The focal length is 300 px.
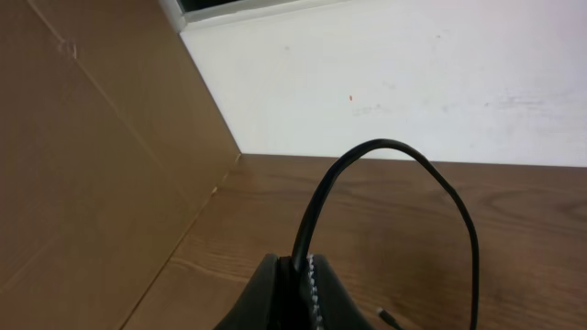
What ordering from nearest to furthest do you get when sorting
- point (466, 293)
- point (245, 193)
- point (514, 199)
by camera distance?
point (466, 293)
point (514, 199)
point (245, 193)

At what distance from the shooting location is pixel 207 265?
2.027ft

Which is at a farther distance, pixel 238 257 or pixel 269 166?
pixel 269 166

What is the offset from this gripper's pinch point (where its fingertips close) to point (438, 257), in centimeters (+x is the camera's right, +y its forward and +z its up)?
(24.2, 40.4, -12.1)

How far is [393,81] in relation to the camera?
0.559 meters

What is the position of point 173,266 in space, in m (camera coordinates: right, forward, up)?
(-0.264, 0.640, -0.218)

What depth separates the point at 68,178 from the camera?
1.526 feet

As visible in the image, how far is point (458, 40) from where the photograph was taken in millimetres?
474

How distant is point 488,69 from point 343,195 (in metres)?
0.353

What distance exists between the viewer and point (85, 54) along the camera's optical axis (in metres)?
0.475

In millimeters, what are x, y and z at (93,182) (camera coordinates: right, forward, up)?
(-343, 500, -30)

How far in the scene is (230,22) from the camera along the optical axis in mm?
592

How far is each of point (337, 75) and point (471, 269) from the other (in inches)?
16.39

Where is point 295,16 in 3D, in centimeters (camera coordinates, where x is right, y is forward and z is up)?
(0.0, 54.0, 27.0)

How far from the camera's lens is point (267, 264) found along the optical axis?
83 millimetres

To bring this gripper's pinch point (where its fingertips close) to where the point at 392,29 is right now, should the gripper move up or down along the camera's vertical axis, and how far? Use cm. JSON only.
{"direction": "up", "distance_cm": 26.2}

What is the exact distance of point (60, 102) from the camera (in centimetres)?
44.7

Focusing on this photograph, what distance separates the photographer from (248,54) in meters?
0.632

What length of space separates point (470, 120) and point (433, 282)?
1.002 feet

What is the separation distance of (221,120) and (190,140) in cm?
12.3

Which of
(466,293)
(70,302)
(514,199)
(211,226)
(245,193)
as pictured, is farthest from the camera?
(245,193)

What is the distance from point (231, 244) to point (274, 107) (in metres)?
0.326

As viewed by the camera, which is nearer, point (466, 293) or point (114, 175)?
point (466, 293)

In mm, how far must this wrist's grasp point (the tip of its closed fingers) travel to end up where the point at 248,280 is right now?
513

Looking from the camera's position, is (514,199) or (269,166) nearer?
(514,199)

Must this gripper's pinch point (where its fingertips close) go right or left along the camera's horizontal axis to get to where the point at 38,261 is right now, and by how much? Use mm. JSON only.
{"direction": "left", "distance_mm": 381}

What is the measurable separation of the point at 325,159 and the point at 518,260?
43.5 cm
